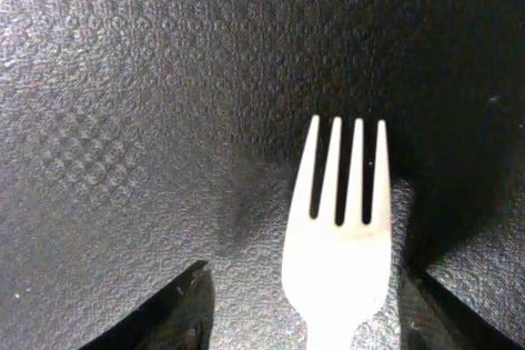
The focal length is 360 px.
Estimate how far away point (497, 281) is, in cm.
9.0
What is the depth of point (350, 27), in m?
0.078
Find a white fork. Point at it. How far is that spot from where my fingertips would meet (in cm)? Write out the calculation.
Where the fingertips would meet: pixel (300, 281), depth: about 9.5 cm
White fork: pixel (337, 256), depth: about 7.7 cm
Forward = object depth - fingertip depth = 7.7 - 9.5 = -1.8 cm
Right of the fingertips: about 0.8 cm
Down from the fingertips: about -1.2 cm
Straight-line distance = sqrt(forward^2 + right^2 + down^2) = sqrt((-1.8)^2 + 0.8^2 + (-1.2)^2) = 2.3 cm
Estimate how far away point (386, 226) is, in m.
0.078
